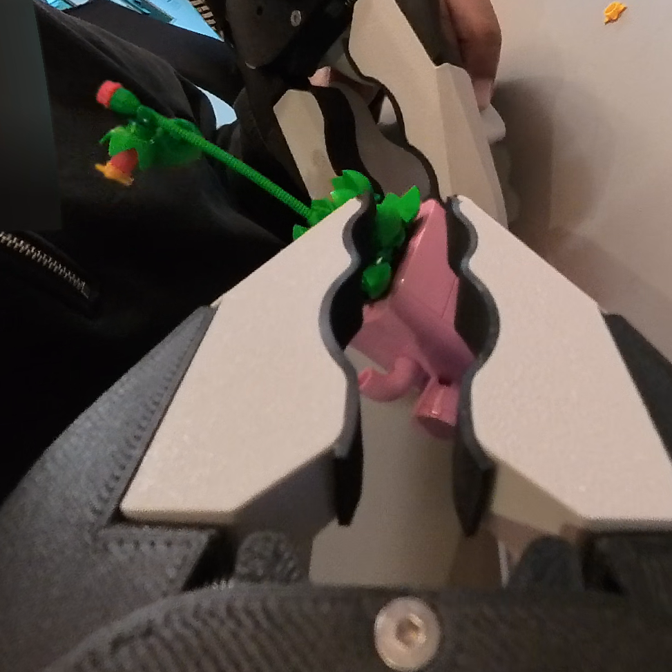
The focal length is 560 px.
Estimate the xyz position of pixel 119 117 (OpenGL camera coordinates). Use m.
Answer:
(-0.125, 0.133, -0.332)

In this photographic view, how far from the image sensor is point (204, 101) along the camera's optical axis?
424mm

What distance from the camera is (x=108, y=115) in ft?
1.072

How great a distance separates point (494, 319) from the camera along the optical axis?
91mm

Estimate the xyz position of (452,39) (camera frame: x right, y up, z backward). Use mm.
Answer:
(39, 98, -165)

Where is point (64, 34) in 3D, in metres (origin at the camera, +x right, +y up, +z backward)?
(-0.148, 0.171, -0.309)

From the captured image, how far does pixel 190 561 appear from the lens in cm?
6.6

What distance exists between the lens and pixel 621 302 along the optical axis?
15.3cm

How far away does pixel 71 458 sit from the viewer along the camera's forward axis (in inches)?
3.07

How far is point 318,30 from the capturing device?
19.5cm

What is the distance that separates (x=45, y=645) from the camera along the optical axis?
0.062 m

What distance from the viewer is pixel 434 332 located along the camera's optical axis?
148 mm
